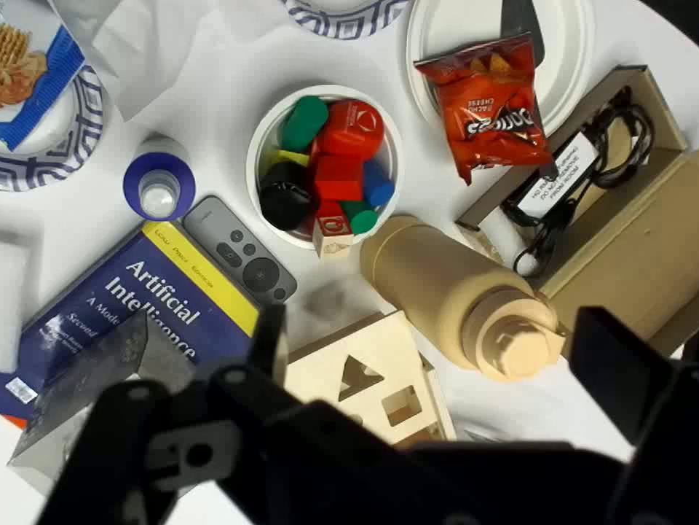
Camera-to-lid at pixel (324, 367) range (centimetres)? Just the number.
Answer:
48.3
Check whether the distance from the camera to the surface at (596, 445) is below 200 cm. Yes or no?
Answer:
Yes
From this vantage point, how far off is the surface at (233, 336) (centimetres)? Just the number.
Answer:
53.7
